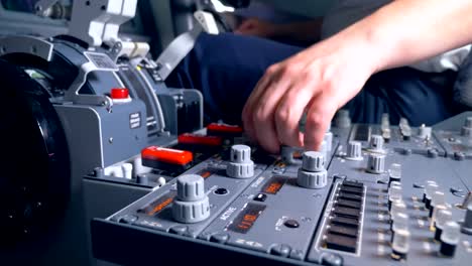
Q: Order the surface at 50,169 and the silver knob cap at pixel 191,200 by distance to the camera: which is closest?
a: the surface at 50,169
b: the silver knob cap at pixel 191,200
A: b
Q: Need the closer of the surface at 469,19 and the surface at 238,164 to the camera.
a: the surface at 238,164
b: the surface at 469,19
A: a
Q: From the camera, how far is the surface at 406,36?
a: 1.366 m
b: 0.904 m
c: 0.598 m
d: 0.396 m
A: c
